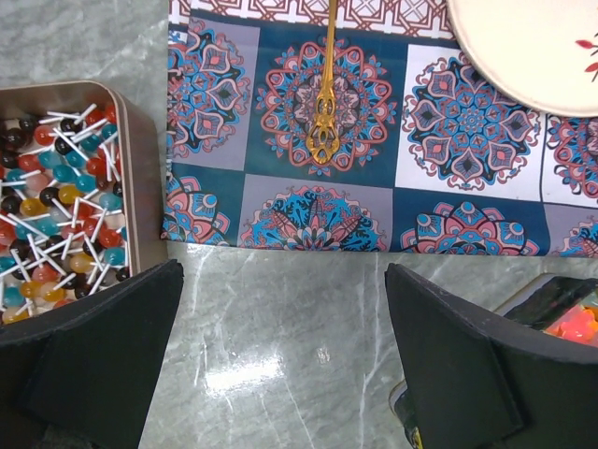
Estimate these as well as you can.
Point (583, 353) is how far from the camera?
A) 6.0 cm
B) 10.7 cm
C) 18.9 cm
A)
Point (69, 396) — depth?
A) 3.8 cm
B) 7.9 cm
B)
Guess how far point (112, 309) is from the lens.
A) 9.5 cm
B) 4.1 cm
C) 6.3 cm
A)
Report the depth value at point (28, 24).
A) 73.5 cm
B) 45.9 cm
C) 28.7 cm
D) 17.9 cm
C)
Which sits further from the lens, point (37, 119) or point (406, 311)?
A) point (406, 311)
B) point (37, 119)
B)
What's the as-the-crow-flies distance from point (69, 396) to point (406, 311)?
A) 9.7 cm
B) 36.7 cm
C) 18.8 cm
D) 5.0 cm
A)
